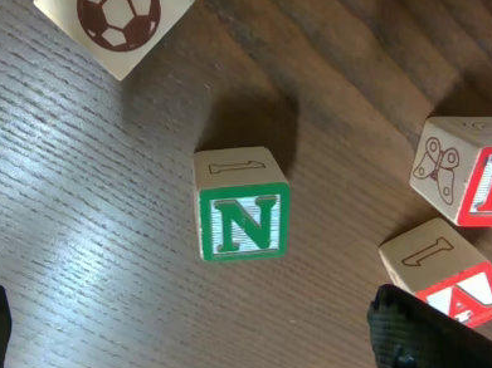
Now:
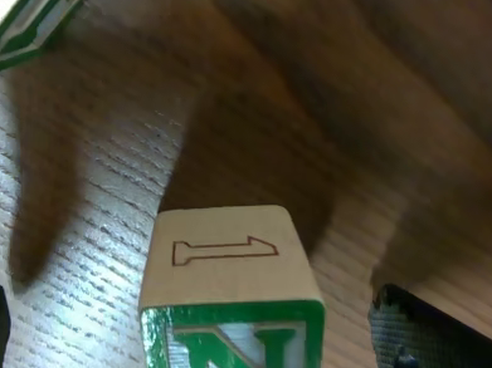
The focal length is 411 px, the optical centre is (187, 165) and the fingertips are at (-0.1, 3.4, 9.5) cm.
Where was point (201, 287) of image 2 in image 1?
[227, 181]
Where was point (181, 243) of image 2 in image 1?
[213, 164]
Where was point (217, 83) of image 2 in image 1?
[229, 77]
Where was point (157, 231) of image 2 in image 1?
[198, 161]
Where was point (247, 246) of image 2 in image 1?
[248, 164]
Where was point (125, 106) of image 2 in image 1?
[178, 91]
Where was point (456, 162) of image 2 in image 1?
[361, 120]
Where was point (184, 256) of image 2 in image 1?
[216, 170]
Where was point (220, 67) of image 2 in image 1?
[231, 68]
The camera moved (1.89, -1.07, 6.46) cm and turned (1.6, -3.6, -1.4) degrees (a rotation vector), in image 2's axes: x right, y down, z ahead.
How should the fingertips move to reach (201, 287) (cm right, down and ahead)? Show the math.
In image 1: (227, 181)
Lens distortion: small
Corrected for the turn = (227, 181) rotated by (-1.6, 3.6, 1.4) degrees = (253, 194)
Shift in y = 194 - 287 = -93 px
Pixels from centre = 194 - 165 = 29 px
Depth = (focal length * move down - pixels from centre * move ahead) / shift = (411 * (-1.07) - 29 * 6.46) / (-93) = (-439.77 - 187.34) / (-93) = -627.11 / (-93) = 6.7 cm
Right of the camera = (x - centre x) * depth / focal length = (201 - 187) * 6.7 / 411 = 0.2 cm
Down from the camera = (y - centre y) * depth / focal length = (287 - 165) * 6.7 / 411 = 2.0 cm
From the fingertips = (right, down, depth) - fingertips = (0.2, 2.0, 6.7) - (-0.1, 3.4, 9.5) = (0.3, -1.4, -2.8) cm
Between the fingers? no
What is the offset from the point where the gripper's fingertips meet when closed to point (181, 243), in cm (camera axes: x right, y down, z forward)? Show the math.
In image 1: (213, 164)
Lens distortion: small
Corrected for the turn = (213, 164) rotated by (-1.6, 3.6, 1.4) degrees = (239, 176)
Shift in y = 176 - 243 = -67 px
Pixels from centre = 176 - 165 = 11 px
Depth = (focal length * move down - pixels from centre * move ahead) / shift = (411 * (-1.07) - 11 * 6.46) / (-67) = (-439.77 - 71.06) / (-67) = -510.83 / (-67) = 7.6 cm
Right of the camera = (x - centre x) * depth / focal length = (181 - 187) * 7.6 / 411 = -0.1 cm
Down from the camera = (y - centre y) * depth / focal length = (243 - 165) * 7.6 / 411 = 1.4 cm
From the fingertips = (right, down, depth) - fingertips = (-0.1, 1.4, 7.6) - (-0.1, 3.4, 9.5) = (0.0, -2.0, -1.9) cm
Between the fingers? no
